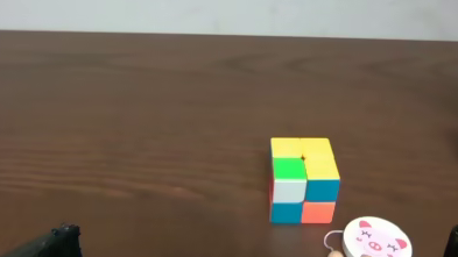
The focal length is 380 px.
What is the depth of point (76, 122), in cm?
41.2
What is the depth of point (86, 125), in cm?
40.8
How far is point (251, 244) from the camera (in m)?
0.29
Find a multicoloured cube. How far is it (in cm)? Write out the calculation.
Position in the image: (305, 181)
Edges: (305, 138), (305, 222)
Size in the image = 222 − 138 = 84 px
Physical size ≈ 6.7 cm
Distance from the camera = focal length × physical size ÷ size in the image = 380 × 6.7 ÷ 84 = 30.3 cm
